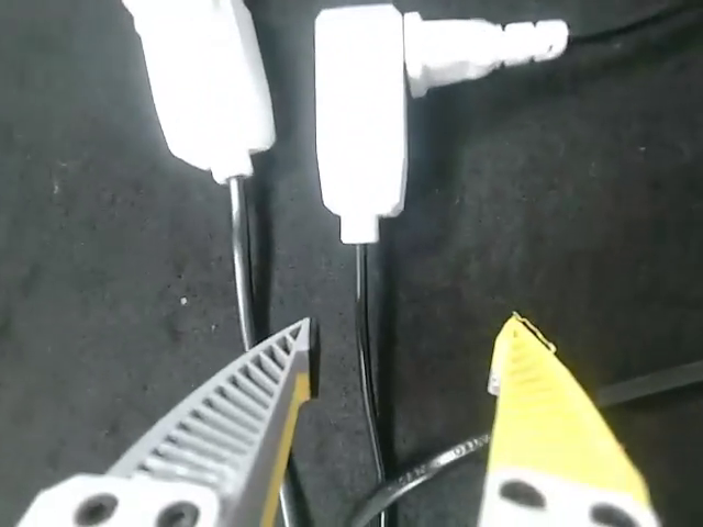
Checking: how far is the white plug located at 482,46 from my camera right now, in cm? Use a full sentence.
The camera sees the white plug located at 482,46 at a depth of 11.6 centimetres.
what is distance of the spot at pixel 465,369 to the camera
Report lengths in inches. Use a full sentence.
The spot at pixel 465,369 has a depth from the camera of 5.3 inches.
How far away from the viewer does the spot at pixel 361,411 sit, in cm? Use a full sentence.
Seen from the camera, the spot at pixel 361,411 lies at a depth of 14.1 centimetres.
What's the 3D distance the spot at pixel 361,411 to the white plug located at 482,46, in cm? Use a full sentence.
The distance of the spot at pixel 361,411 from the white plug located at 482,46 is about 9.9 centimetres.
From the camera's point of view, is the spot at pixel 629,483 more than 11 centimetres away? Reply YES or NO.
NO
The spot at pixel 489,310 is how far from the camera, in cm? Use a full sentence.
The spot at pixel 489,310 has a depth from the camera of 13.3 centimetres.
